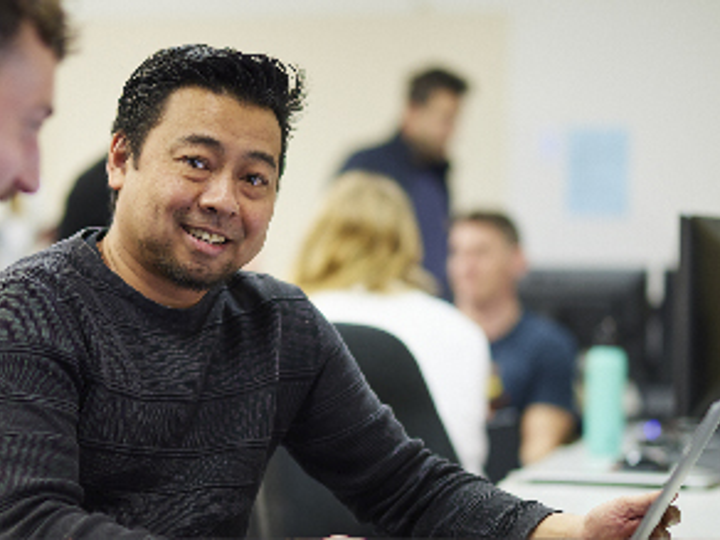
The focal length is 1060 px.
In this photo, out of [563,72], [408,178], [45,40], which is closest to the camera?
[45,40]

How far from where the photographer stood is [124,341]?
1.00 m

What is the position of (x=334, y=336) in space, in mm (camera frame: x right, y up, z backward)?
(-30, -75, -1194)

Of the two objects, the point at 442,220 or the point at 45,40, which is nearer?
the point at 45,40

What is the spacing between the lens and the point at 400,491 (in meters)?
1.13

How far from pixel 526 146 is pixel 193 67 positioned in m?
4.02

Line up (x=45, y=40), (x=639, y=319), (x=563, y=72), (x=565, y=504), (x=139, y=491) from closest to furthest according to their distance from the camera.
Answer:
(x=45, y=40)
(x=139, y=491)
(x=565, y=504)
(x=639, y=319)
(x=563, y=72)

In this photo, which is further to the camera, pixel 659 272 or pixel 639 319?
pixel 659 272

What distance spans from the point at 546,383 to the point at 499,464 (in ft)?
2.01

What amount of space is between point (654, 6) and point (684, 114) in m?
0.50

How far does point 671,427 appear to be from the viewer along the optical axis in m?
3.00

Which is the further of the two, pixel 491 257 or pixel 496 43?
pixel 496 43

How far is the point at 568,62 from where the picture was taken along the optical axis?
193 inches

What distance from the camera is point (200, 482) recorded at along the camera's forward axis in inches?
40.7

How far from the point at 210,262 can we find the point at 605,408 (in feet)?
4.42

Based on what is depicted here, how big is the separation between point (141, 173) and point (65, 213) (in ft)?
1.22

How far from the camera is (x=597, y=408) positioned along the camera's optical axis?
218 centimetres

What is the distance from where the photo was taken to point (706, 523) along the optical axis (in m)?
1.38

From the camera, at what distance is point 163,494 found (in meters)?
1.01

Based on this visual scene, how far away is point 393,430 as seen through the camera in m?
1.16

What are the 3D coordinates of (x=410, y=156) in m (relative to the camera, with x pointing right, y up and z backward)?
(0.19, 0.42, -3.97)

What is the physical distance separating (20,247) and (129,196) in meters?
0.63

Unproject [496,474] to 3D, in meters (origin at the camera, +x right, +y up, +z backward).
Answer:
(0.27, -0.40, -2.12)
